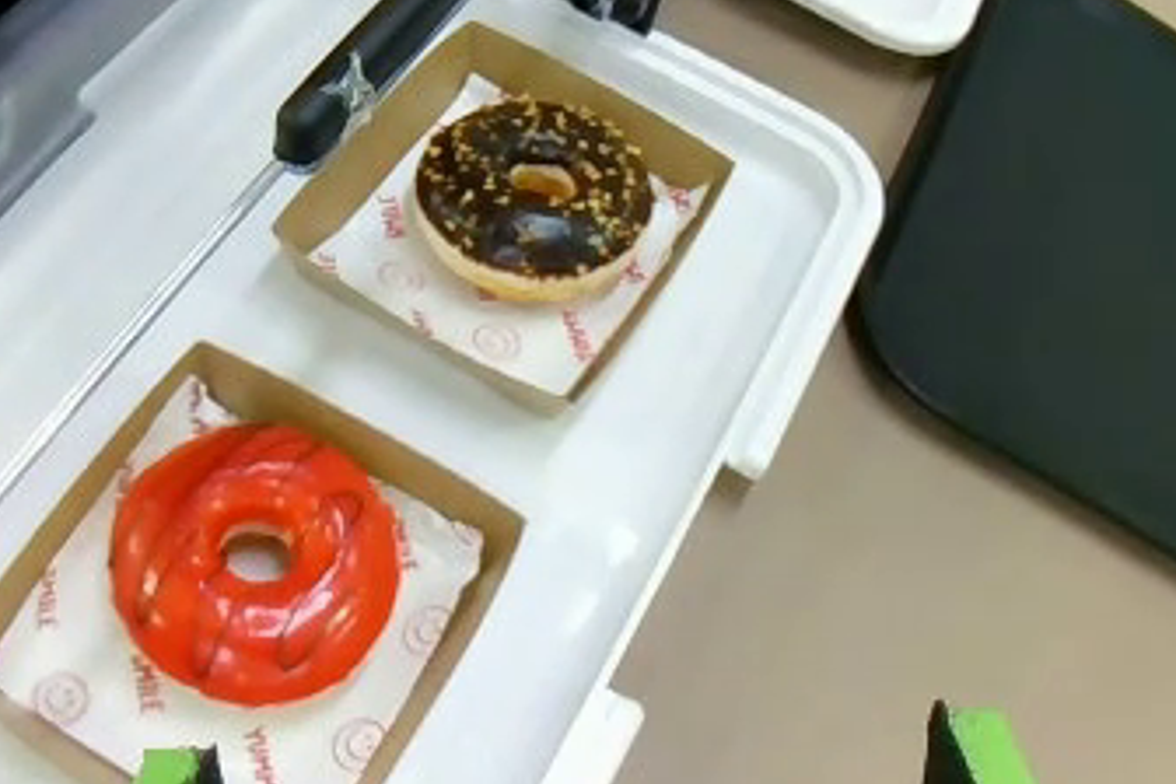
1. Suppose the image were accidentally flipped horizontally. Would the chocolate donut seen at (x=530, y=183) then show up to the left or right of the red-glazed donut seen at (x=243, y=638)? Format: JSON
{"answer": "left"}
2. After a horizontal flip (left swapped with right), which half of the image would the black tray seen at (x=1114, y=271) be in, left or right? Format: JSON
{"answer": "left"}
